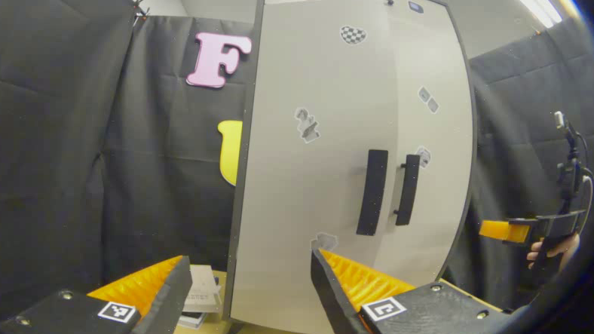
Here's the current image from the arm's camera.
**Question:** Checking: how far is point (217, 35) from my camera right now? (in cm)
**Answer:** 96.7 cm, roughly.

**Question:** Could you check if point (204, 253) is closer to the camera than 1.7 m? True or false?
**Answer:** True

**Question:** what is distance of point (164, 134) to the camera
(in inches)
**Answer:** Its depth is about 35.1 in.

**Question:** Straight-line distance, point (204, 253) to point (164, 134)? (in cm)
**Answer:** Just about 62.5 cm.

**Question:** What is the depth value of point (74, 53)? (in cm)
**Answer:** Point (74, 53) sits about 48.5 cm away.

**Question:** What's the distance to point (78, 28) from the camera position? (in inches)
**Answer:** 18.0 in or so.

